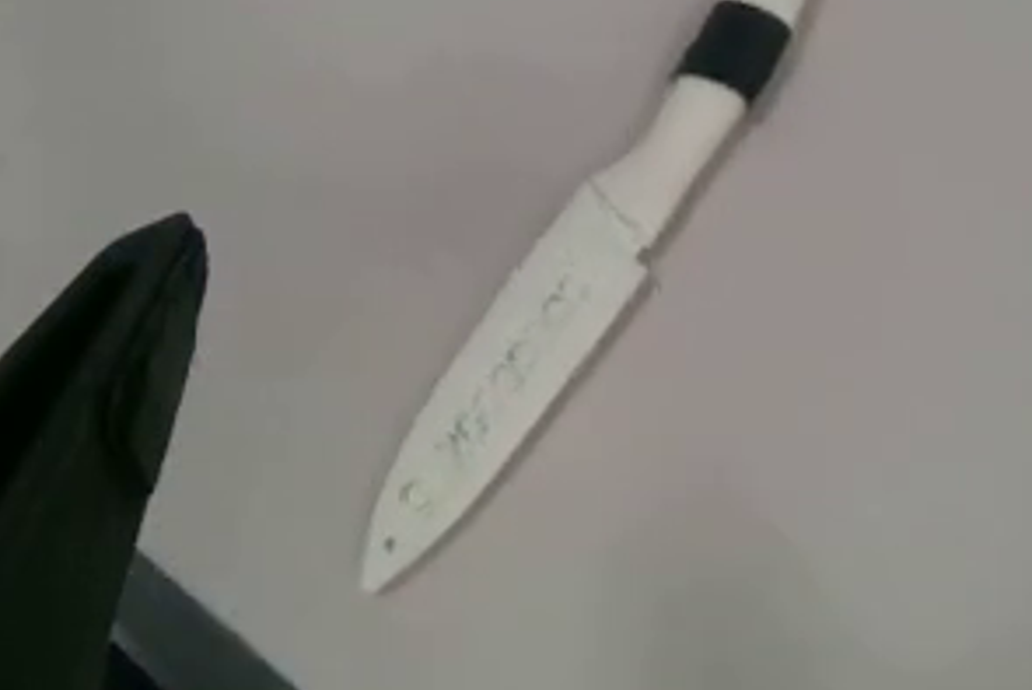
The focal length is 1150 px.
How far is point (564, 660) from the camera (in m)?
0.26
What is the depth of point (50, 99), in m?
0.30
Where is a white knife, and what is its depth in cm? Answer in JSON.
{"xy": [568, 292], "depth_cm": 27.6}
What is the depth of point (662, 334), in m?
0.28
